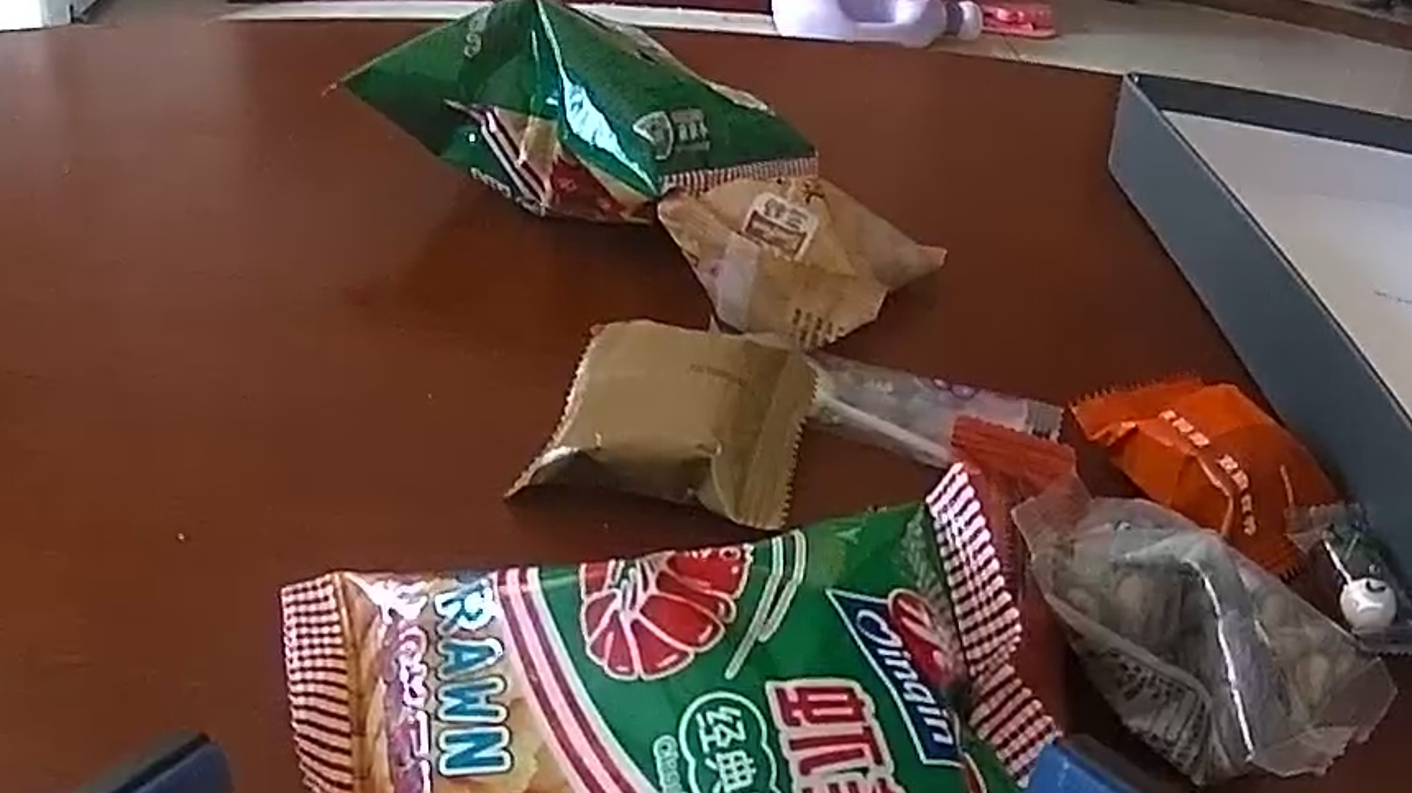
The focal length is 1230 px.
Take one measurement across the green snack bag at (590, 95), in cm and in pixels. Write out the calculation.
True span ~ 6.9 cm
Opposite edges: (527, 207), (629, 28)
Span in pixels = sqrt((629 - 527)**2 + (207 - 28)**2) = 206 px
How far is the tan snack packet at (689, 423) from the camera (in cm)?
30.6
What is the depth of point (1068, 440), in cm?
33.0
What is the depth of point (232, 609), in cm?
27.0
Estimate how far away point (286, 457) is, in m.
0.311
